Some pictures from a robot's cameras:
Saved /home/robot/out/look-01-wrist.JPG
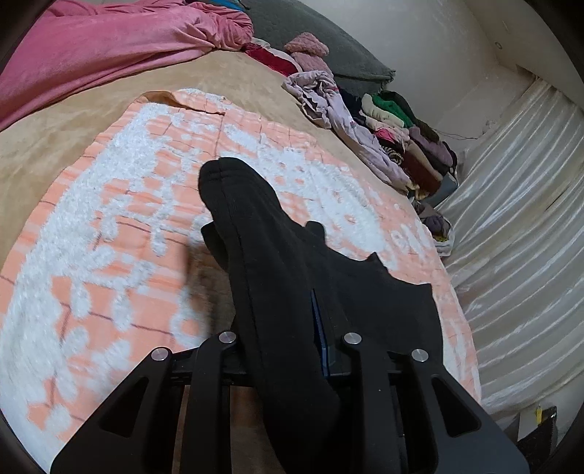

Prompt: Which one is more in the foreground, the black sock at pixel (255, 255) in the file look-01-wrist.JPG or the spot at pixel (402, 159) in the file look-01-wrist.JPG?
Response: The black sock at pixel (255, 255) in the file look-01-wrist.JPG

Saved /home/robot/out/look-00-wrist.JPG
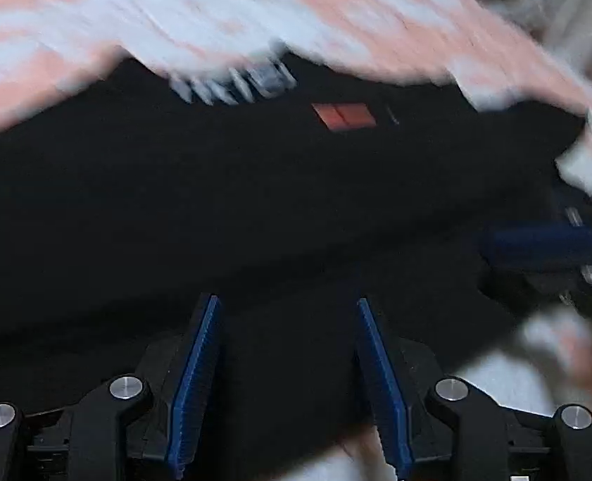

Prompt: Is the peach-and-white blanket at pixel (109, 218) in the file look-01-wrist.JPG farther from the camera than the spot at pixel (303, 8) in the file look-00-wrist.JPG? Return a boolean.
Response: False

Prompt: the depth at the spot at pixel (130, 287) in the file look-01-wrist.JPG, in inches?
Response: 4.9 in

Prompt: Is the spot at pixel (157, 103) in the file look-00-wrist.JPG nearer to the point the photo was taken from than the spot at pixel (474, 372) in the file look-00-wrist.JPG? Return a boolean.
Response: False

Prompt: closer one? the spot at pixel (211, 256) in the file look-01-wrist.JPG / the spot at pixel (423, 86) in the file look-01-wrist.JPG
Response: The spot at pixel (211, 256) in the file look-01-wrist.JPG

